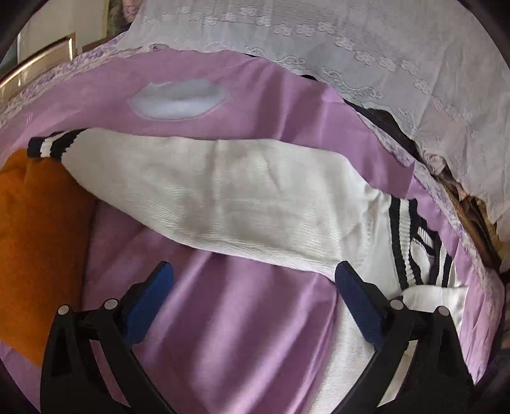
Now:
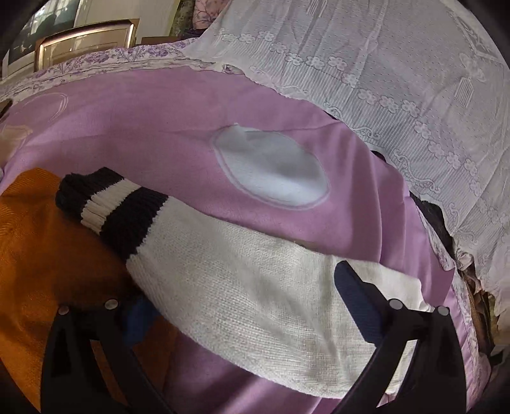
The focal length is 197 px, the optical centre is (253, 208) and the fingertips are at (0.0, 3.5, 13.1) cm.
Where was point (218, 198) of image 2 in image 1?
[127, 127]
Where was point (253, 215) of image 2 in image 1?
[152, 129]
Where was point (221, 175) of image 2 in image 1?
[132, 114]
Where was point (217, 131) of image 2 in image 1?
[135, 92]
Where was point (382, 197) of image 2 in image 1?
[293, 99]
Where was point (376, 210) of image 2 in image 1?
[280, 107]
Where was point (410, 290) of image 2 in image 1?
[329, 164]
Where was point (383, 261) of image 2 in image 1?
[286, 141]
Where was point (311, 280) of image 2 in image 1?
[195, 157]
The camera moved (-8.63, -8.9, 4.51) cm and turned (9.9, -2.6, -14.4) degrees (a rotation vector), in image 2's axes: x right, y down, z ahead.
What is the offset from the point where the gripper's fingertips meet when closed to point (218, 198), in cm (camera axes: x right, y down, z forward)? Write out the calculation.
Same point in image 1: (127, 127)
Lens distortion: too large to triangulate
Depth ≈ 16.7 cm
Right of the camera = (x - centre x) * depth / focal length = (218 - 253) * 16.7 / 197 = -3.0 cm
Down from the camera = (y - centre y) * depth / focal length = (198 - 208) * 16.7 / 197 = -0.8 cm
Offset = (right, down, depth) - fingertips = (-3.0, -0.8, 16.7) - (0.0, 3.5, 13.1) = (-3.0, -4.3, 3.6) cm
Would the fingertips close on that exact spot? no
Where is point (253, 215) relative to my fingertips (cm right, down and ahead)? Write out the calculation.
Same point in image 1: (152, 129)
Lens distortion: too large to triangulate
Depth ≈ 17.1 cm
Right of the camera = (x - centre x) * depth / focal length = (253 - 253) * 17.1 / 197 = 0.0 cm
Down from the camera = (y - centre y) * depth / focal length = (215 - 208) * 17.1 / 197 = 0.6 cm
Offset = (right, down, depth) - fingertips = (0.0, 0.6, 17.1) - (0.0, 3.5, 13.1) = (0.0, -2.9, 4.0) cm
Would the fingertips close on that exact spot? no
